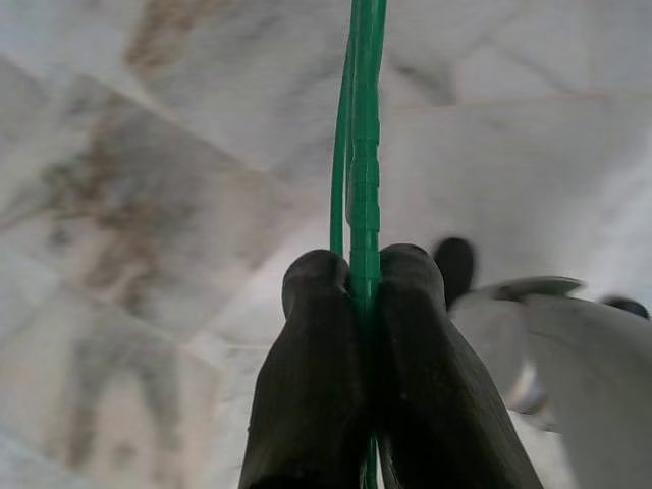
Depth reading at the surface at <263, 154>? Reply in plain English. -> The estimated depth of the surface at <263, 154> from the camera is 64.0 centimetres.
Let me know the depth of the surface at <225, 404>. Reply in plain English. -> From the viewpoint of this photo, the surface at <225, 404> is 69.0 centimetres away.
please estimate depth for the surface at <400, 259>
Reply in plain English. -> Measured from the camera, the surface at <400, 259> is 8.6 centimetres away.
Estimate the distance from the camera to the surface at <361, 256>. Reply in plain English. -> Looking through the camera, the surface at <361, 256> is about 7.8 centimetres away.
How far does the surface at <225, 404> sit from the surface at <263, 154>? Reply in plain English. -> The straight-line distance between the surface at <263, 154> and the surface at <225, 404> is 42.2 centimetres.
